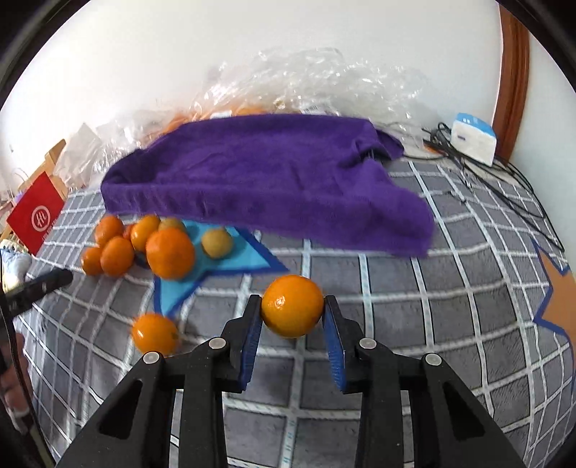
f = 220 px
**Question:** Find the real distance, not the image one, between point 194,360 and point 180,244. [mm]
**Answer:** 105 millimeters

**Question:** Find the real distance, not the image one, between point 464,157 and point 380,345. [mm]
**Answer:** 372 millimeters

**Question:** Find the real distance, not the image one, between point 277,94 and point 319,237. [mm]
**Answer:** 339 millimeters

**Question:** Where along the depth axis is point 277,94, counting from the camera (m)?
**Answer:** 0.353 meters

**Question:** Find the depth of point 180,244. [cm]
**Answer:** 14.8 centimeters

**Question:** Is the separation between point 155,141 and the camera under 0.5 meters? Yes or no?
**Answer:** Yes

